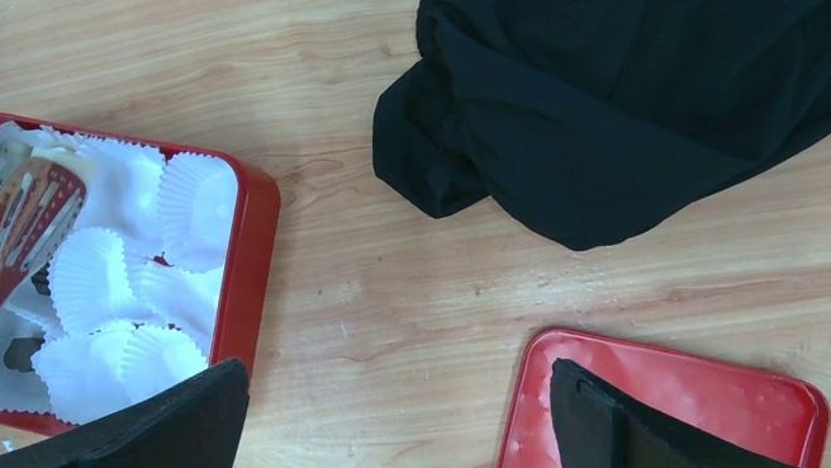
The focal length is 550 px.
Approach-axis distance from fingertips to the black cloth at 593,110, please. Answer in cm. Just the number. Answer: 16
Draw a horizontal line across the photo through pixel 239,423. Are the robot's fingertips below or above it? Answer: Above
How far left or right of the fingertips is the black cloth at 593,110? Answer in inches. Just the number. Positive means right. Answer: 4
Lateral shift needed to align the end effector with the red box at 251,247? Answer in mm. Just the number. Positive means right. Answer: -96
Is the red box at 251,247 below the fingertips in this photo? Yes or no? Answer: No
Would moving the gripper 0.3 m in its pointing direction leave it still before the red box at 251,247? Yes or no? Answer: No
